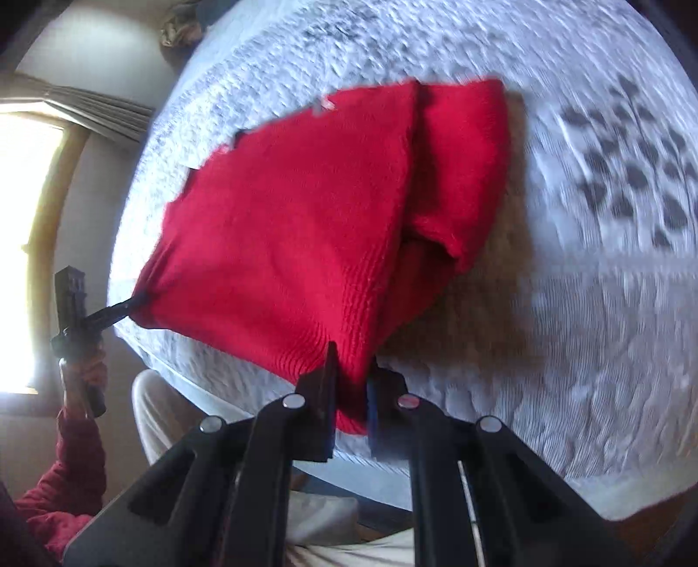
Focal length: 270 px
Question: Please tell me the depth of pixel <405, 66> as seen from the camera. (Unit: inches)
Answer: About 8.5 inches.

Question: What's farther from the viewpoint: pixel <301, 300> or pixel <561, 312>?
Answer: Pixel <301, 300>.

Question: Let me know the depth of pixel <285, 364>. (Unit: inches)
Answer: About 6.9 inches.

Question: Measure how far pixel <301, 300> and pixel <405, 66> are from each other. (Unit: inches)
Answer: About 10.6 inches.

